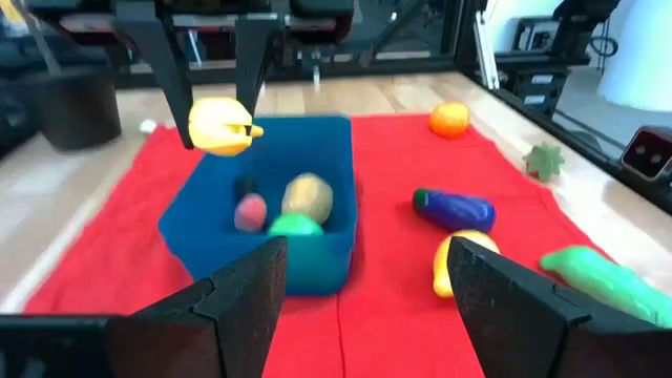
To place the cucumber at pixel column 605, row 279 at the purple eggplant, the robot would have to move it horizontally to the left in the image.
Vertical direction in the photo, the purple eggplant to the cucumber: down.
